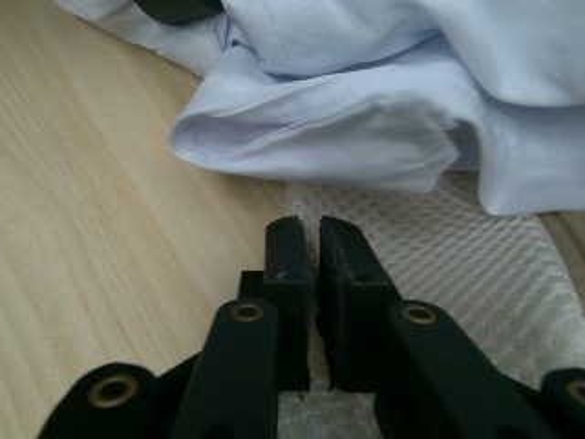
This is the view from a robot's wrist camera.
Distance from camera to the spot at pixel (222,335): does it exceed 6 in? nope
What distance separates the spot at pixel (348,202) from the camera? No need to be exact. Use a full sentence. Relative to the camera, the spot at pixel (348,202) sits at a depth of 10 cm.
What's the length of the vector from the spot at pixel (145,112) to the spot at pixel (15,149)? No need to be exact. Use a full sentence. Going straight from the spot at pixel (145,112) to the spot at pixel (15,149) covers 4 cm.
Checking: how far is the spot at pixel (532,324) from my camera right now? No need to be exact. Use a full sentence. From the lens, the spot at pixel (532,324) is about 9 cm away.
